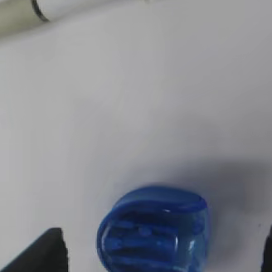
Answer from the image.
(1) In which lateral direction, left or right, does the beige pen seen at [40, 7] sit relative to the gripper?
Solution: left
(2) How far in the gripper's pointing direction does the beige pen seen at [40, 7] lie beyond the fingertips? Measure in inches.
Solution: approx. 2 in
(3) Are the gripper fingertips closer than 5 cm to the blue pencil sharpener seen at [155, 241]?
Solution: yes
